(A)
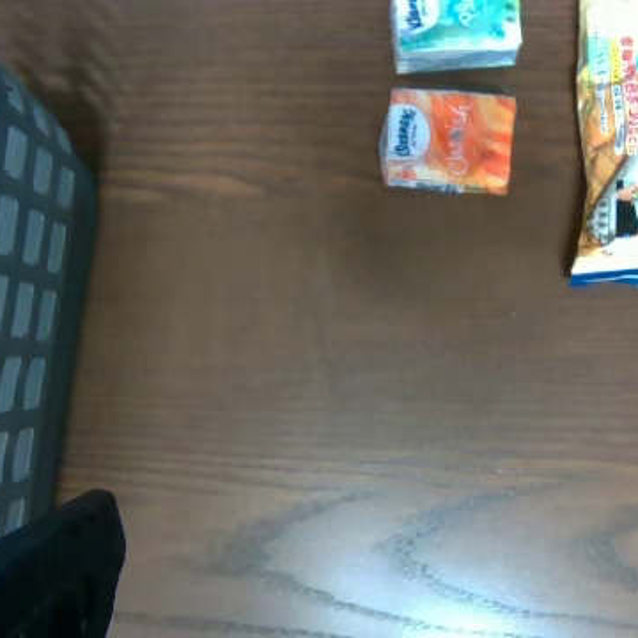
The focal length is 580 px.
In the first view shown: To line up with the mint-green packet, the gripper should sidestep right.
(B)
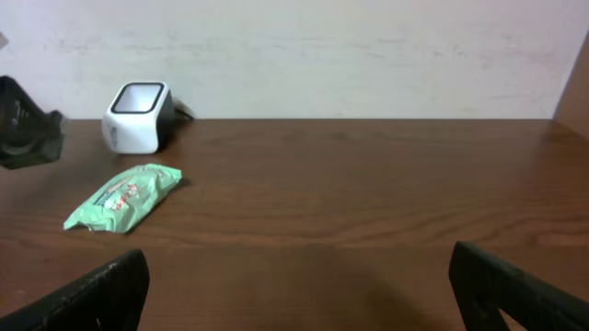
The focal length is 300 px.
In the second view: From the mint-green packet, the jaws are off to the right as seen in the photo.
